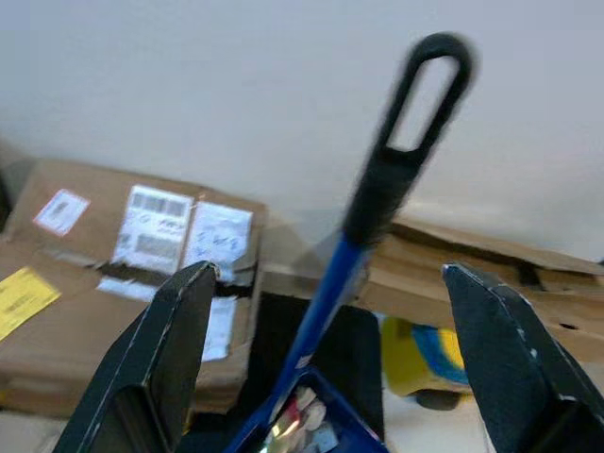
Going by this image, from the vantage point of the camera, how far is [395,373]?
851mm

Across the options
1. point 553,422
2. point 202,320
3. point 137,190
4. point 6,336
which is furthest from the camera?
point 137,190

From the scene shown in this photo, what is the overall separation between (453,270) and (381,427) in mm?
816

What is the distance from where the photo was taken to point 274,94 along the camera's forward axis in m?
0.498

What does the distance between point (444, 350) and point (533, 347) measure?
2.099 feet

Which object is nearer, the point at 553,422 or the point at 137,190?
the point at 553,422

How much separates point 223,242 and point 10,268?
0.291 m

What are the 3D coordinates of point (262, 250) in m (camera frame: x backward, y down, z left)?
(-0.647, 0.042, 0.072)

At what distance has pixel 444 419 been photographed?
837 millimetres

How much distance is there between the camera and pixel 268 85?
489 mm

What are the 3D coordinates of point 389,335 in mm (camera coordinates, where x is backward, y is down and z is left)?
(-900, 259, -198)

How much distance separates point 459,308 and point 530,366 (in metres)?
0.035

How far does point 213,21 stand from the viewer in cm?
43.1

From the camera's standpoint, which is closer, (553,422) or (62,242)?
(553,422)

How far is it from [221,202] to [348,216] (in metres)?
0.477

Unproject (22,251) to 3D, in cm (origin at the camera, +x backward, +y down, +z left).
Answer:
(-52.5, 3.5, 39.4)

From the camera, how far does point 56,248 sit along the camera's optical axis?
545 mm

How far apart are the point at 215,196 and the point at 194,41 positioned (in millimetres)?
259

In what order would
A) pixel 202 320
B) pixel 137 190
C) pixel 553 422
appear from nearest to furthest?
pixel 553 422
pixel 202 320
pixel 137 190

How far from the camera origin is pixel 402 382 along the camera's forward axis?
83.4 centimetres

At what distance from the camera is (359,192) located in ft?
0.600

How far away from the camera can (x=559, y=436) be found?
70mm

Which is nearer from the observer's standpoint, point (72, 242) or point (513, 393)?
point (513, 393)
